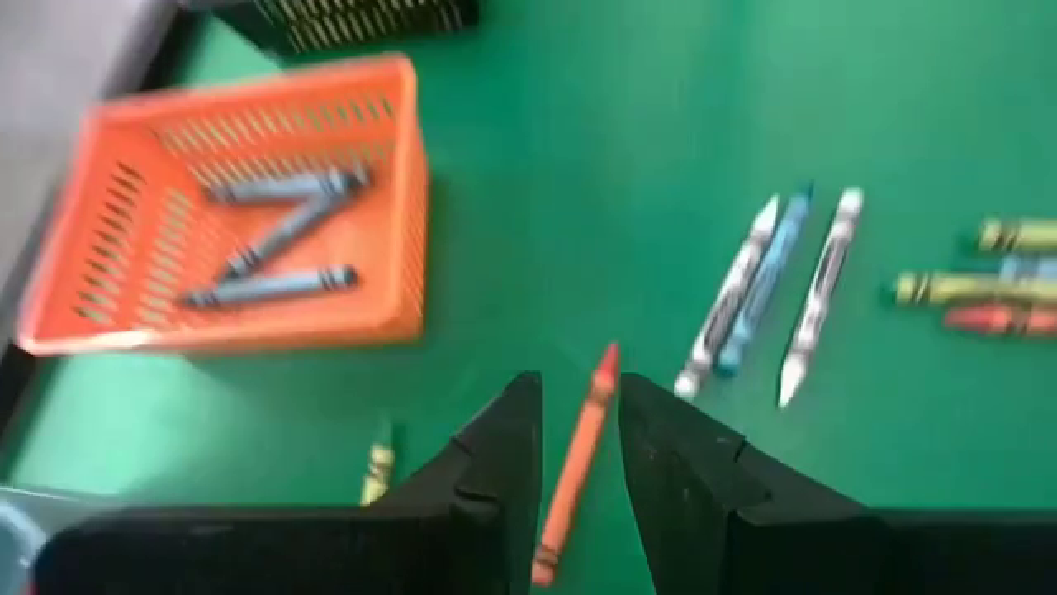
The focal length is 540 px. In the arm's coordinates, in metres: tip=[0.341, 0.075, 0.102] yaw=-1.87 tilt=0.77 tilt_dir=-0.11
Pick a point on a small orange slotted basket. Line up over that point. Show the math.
Small orange slotted basket: at (141, 245)
Going straight down, the gripper lands at: (609, 457)
Error right in the picture ~ -0.208 m
Error up in the picture ~ 0.095 m
Picture right, in the arm's axes = (cos(yaw), sin(yaw)) = (cos(-1.87), sin(-1.87)) = (-0.295, -0.956)
Picture up, in the arm's axes = (-sin(yaw), cos(yaw)) = (0.956, -0.295)
Move = error right * picture right + error up * picture up = -0.208 * (-0.295, -0.956) + 0.095 * (0.956, -0.295) = (0.152, 0.171) m
Target = tip + move = (0.341, 0.075) + (0.152, 0.171) = (0.493, 0.246) m
Length of the move = sqrt(0.152**2 + 0.171**2) = 0.229 m
Lined up before moving (within 0.02 m)? 0.229 >= 0.02, so no
